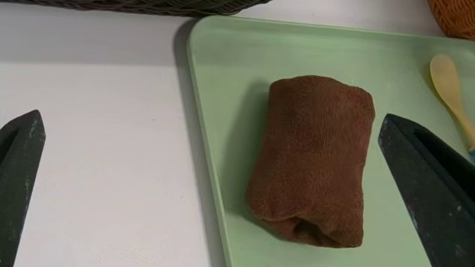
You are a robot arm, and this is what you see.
### How much jaw opening does the dark brown terry towel require (centimeters)? Write numbers in words.
seven centimetres

### Between the spoon and the dark brown terry towel, what's closest to the camera?
the dark brown terry towel

### Tell me how long the dark brown terry towel is, end to end. In centimeters, please. Write numbers in words.
twelve centimetres

